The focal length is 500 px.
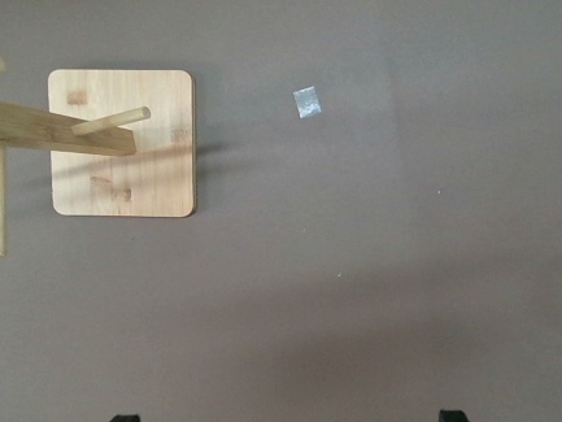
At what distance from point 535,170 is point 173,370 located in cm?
47.0

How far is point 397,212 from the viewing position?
55.0 centimetres

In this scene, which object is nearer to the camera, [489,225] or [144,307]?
[489,225]

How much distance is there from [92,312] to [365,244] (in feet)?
1.071

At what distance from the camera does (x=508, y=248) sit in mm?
537

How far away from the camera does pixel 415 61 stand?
0.538 meters

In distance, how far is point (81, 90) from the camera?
22.75 inches

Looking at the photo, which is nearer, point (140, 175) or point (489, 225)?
point (489, 225)

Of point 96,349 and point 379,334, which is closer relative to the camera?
point 379,334

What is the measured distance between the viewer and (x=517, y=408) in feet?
1.790

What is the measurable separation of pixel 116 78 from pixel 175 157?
107mm

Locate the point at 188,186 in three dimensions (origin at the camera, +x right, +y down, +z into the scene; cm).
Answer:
(-10.1, -2.7, 57.0)

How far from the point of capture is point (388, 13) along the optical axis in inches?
21.21

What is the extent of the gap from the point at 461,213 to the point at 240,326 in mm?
280

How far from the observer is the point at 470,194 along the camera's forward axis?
1.767 feet

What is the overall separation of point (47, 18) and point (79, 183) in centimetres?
18.4

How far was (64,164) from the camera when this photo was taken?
58.5 cm

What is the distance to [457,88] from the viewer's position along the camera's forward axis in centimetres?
53.4

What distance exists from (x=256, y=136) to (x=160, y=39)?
0.149 metres

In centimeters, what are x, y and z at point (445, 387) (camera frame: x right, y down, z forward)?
(18.9, 20.3, 55.4)

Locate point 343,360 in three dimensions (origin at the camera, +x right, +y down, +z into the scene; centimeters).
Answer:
(7.2, 17.2, 56.7)
